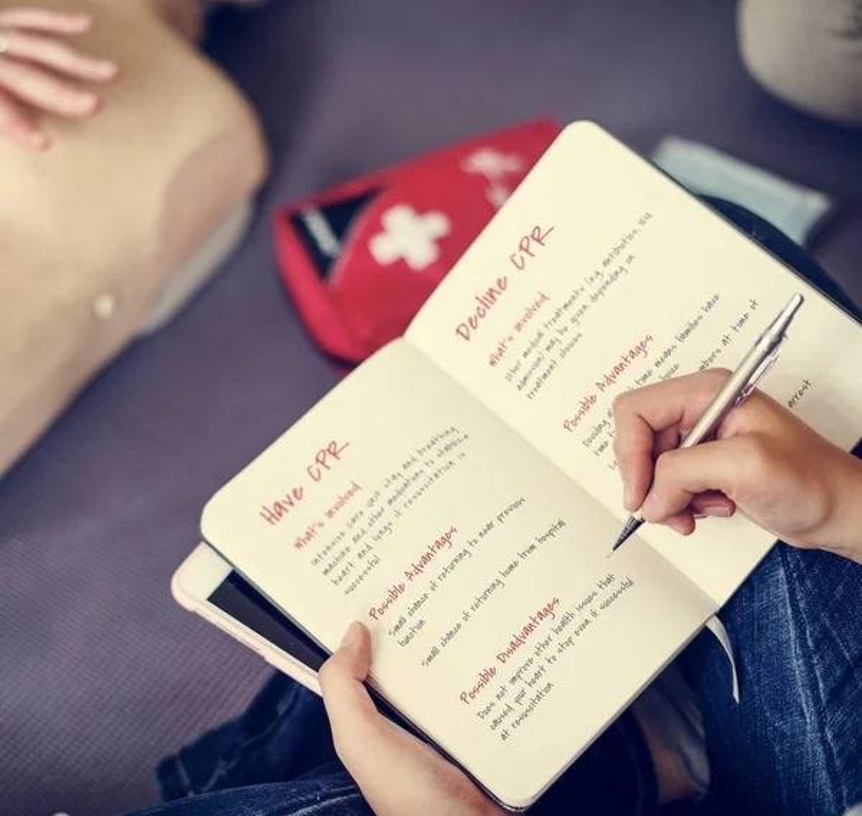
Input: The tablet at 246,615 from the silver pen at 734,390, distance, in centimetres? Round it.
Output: 24 centimetres.
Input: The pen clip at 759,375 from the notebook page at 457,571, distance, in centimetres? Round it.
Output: 16 centimetres.
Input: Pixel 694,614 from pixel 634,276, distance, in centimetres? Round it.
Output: 15 centimetres.
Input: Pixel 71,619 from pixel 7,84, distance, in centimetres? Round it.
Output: 33 centimetres.
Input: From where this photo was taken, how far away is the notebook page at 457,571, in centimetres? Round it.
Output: 60 centimetres.
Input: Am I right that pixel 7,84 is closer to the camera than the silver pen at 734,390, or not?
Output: No.
